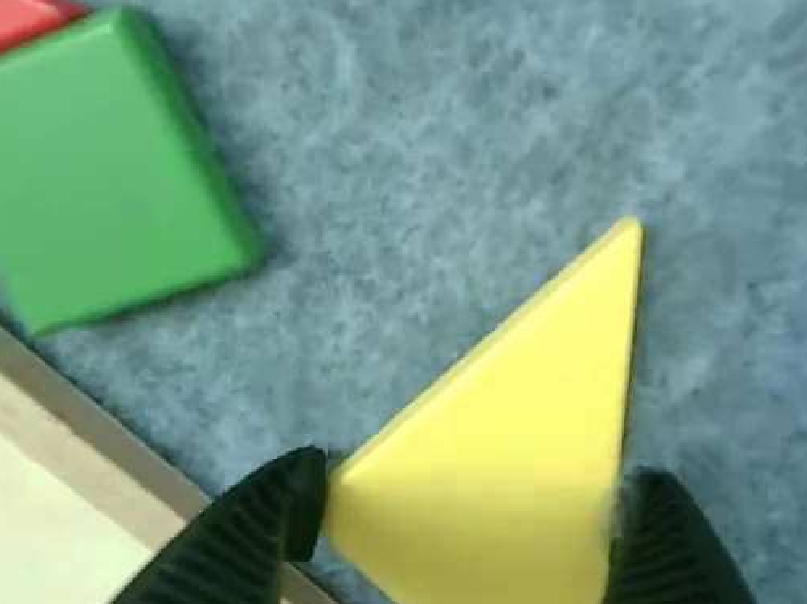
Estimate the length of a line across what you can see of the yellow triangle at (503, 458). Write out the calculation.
True span ≈ 3.8 cm
Opposite edges: (367, 444), (617, 471)
Span in the image = √((617 - 367)² + (471 - 444)²) = 251 px
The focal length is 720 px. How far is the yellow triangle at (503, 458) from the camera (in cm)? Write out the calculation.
Distance = focal length · true span / span in the image = 720 · 3.8 / 251 = 10.9 cm
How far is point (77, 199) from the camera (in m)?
0.096
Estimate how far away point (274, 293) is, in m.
0.113
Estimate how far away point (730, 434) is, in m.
0.120
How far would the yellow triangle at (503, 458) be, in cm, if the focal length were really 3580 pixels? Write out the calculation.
Distance = focal length · true span / span in the image = 3580 · 3.8 / 251 = 54.2 cm
